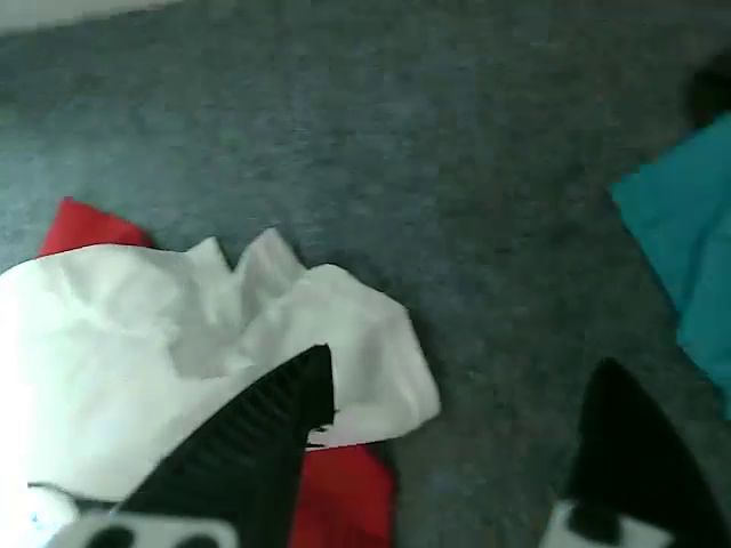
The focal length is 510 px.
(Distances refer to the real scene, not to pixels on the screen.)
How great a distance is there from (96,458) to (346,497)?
0.536 feet

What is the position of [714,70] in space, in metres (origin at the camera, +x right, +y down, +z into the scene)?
(0.215, -0.125, 0.315)

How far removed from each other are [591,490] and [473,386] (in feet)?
0.726

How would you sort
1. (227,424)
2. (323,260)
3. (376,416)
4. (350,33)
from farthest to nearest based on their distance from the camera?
(350,33) > (323,260) > (376,416) > (227,424)

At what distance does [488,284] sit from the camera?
12.21 inches

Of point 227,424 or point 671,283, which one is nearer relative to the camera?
point 227,424

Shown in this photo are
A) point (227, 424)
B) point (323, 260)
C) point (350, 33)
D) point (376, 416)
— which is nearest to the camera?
point (227, 424)

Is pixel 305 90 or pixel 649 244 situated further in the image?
pixel 305 90

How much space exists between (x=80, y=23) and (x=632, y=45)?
40.3 cm

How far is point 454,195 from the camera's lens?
0.325 meters

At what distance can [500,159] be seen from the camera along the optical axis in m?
0.325

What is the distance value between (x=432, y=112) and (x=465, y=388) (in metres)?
0.178

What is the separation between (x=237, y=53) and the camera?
374mm

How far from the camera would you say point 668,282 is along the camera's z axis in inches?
11.59

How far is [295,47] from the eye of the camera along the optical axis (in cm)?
36.7

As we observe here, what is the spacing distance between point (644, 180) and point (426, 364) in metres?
0.170

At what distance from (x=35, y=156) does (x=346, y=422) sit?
0.305m

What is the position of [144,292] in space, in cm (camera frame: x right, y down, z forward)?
(-14.1, 1.2, 33.3)

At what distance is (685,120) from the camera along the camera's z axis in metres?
0.312

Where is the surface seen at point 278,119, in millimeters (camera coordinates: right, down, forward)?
(-59, -107, 356)

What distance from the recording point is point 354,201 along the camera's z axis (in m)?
0.334

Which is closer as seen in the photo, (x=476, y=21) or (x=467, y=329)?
(x=467, y=329)

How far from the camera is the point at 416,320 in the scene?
0.313 metres
